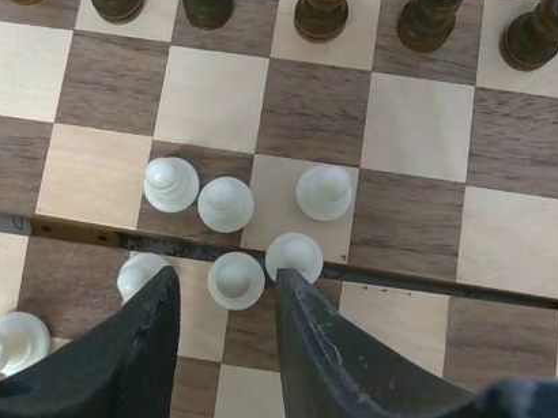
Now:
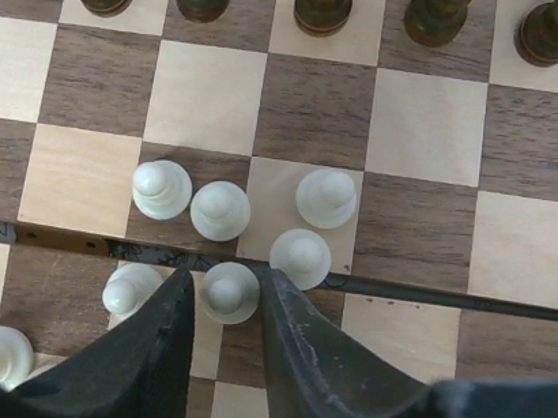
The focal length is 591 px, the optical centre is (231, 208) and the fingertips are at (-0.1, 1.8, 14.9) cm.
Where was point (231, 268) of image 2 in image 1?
[236, 257]
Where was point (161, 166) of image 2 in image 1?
[171, 162]
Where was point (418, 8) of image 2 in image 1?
[409, 17]
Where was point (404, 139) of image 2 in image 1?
[397, 138]
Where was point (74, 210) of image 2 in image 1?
[88, 204]
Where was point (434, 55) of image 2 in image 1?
[425, 60]
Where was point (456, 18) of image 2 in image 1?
[445, 26]
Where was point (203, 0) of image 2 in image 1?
[210, 9]
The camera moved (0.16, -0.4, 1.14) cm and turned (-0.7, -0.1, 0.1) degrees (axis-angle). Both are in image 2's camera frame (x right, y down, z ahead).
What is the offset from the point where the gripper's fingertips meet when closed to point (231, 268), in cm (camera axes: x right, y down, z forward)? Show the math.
Match in image 1: (236, 257)
Lens distortion: small
Corrected for the turn = (236, 257) rotated by (0.7, 0.1, -0.1) degrees = (237, 250)
Parallax in y = 250 - 268 = -18 px
Pixels from centre = 250 - 208 = 42 px
Depth = (focal length · move down - pixels from centre · move ahead) / parallax = (591 · (-0.4) - 42 · 1.14) / (-18) = (-236.4 - 47.88) / (-18) = -284.28 / (-18) = 15.8 cm
Right of the camera = (x - centre x) · depth / focal length = (231 - 231) · 15.8 / 591 = 0.0 cm
Down from the camera = (y - centre y) · depth / focal length = (268 - 208) · 15.8 / 591 = 1.6 cm
Offset = (right, down, depth) - fingertips = (0.0, 1.6, 15.8) - (-0.1, 1.8, 14.9) = (0.1, -0.2, 0.9) cm
If I closed now, would that point be between the fingertips? maybe
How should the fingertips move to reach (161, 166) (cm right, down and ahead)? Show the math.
Match in image 1: (171, 162)
Lens distortion: small
Corrected for the turn = (171, 162) rotated by (0.7, 0.1, -0.1) degrees = (172, 155)
Parallax in x = 172 - 161 = 11 px
Pixels from centre = 172 - 231 = -59 px
Depth = (focal length · move right - pixels from centre · move ahead) / parallax = (591 · 0.16 - (-59) · 1.14) / 11 = (94.56 - (-67.26)) / 11 = 161.82 / 11 = 14.7 cm
Right of the camera = (x - centre x) · depth / focal length = (161 - 231) · 14.7 / 591 = -1.7 cm
Down from the camera = (y - centre y) · depth / focal length = (166 - 208) · 14.7 / 591 = -1.0 cm
Offset = (right, down, depth) - fingertips = (-1.7, -1.0, 14.7) - (-0.1, 1.8, 14.9) = (-1.6, -2.8, -0.2) cm
If I closed now, would that point be between the fingertips? no
